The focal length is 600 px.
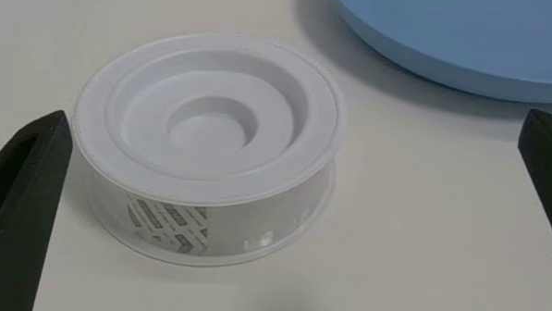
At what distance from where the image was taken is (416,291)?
21.3 centimetres

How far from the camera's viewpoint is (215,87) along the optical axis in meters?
0.252

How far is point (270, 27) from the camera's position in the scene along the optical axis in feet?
1.103

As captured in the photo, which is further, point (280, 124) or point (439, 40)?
point (439, 40)

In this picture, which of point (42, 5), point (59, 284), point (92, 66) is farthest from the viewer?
point (42, 5)

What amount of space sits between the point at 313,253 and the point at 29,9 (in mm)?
233

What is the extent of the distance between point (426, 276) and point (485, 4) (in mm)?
199

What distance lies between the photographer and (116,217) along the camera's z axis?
218mm

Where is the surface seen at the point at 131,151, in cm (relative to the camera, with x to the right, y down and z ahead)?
(-5.2, -0.1, 21.3)

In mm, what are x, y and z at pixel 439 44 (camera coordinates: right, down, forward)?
(87, -59, 320)

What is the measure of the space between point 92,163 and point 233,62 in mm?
81

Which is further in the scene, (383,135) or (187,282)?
(383,135)

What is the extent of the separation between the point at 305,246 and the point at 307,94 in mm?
60

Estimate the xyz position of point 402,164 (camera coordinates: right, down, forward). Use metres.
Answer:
(0.055, 0.004, 0.260)

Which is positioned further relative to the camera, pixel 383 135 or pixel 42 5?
pixel 42 5

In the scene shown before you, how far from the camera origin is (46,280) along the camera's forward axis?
0.210 m

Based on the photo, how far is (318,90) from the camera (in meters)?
0.241

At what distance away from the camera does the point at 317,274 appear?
0.710 feet

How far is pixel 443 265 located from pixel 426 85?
0.111 m

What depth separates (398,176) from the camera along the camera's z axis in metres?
0.254

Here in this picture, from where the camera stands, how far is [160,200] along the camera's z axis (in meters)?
0.197

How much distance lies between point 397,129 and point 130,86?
0.121 meters

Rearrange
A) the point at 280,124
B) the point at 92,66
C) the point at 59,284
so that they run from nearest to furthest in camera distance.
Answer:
1. the point at 59,284
2. the point at 280,124
3. the point at 92,66
